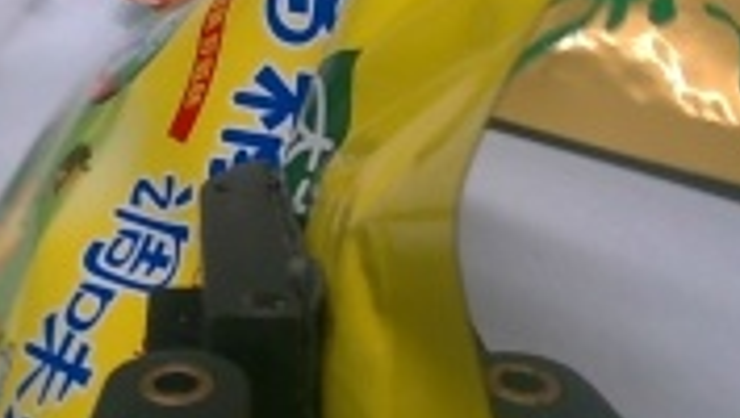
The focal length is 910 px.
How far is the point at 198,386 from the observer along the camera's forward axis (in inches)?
2.80

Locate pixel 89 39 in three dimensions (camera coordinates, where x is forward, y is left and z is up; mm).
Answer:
(271, 87, 53)

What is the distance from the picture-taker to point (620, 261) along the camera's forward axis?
0.196m

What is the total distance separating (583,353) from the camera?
188 mm

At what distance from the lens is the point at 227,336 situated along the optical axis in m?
0.078

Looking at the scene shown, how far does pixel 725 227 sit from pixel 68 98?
0.174m

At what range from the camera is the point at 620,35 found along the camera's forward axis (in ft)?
0.701

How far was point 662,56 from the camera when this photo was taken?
20.9 cm

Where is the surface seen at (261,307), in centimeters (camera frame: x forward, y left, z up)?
(8.0, 1.0, -0.9)

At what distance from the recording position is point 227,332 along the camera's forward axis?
0.254ft

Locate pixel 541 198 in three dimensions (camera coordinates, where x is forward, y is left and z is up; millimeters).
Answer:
(208, -36, 2)

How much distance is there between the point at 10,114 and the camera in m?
0.262

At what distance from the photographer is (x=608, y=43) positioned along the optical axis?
21.4 centimetres
